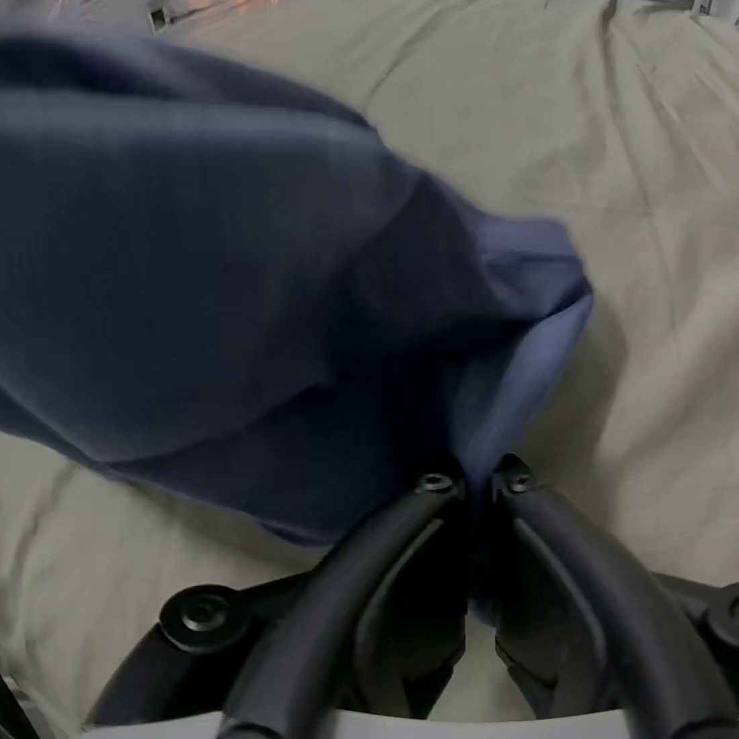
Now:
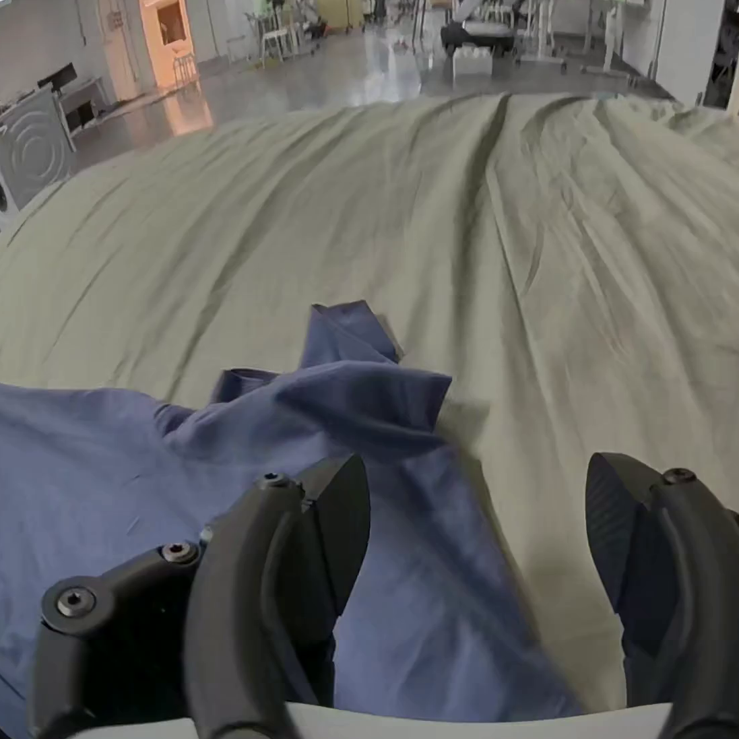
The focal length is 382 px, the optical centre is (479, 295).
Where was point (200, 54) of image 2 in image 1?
out of view
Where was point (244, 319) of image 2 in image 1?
[438, 60]
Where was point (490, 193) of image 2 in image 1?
[617, 35]
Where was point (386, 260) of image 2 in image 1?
[548, 48]
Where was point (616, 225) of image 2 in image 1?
[710, 68]
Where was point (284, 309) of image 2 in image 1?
[473, 57]
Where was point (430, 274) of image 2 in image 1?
[583, 57]
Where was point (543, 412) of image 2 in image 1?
[674, 119]
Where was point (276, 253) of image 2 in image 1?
[454, 38]
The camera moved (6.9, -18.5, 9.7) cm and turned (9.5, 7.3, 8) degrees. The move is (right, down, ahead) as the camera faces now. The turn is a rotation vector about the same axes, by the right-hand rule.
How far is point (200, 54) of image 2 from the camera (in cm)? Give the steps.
In image 1: out of view, so can't triangulate
Estimated depth ≈ 453.5 cm
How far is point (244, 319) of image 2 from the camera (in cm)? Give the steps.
In image 1: (438, 60)
Lens distortion: too large to triangulate
Estimated depth ≈ 26.1 cm
